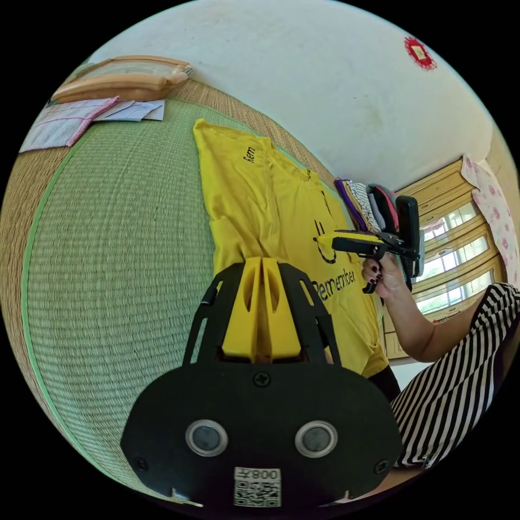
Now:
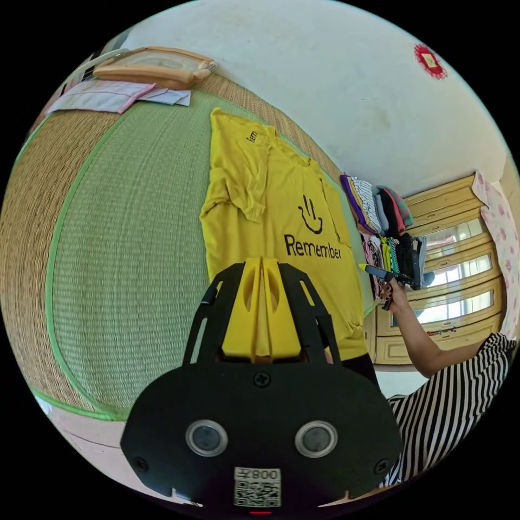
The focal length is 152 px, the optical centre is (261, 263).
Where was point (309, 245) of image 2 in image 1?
[329, 281]
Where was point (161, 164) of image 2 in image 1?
[132, 225]
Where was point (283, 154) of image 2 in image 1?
[284, 171]
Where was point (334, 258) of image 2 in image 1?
[350, 283]
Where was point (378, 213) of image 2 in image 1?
[374, 212]
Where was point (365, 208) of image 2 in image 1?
[365, 214]
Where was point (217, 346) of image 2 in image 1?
on the gripper
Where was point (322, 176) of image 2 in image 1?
[322, 188]
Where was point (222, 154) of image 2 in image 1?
[220, 186]
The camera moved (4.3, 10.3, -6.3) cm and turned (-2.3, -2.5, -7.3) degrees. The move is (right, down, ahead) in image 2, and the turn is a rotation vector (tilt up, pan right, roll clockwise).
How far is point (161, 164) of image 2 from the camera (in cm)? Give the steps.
Match in image 1: (132, 225)
Lens distortion: too large to triangulate
Depth ≈ 18.7 cm
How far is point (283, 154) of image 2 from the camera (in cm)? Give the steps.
Match in image 1: (284, 171)
Lens distortion: too large to triangulate
Depth ≈ 43.2 cm
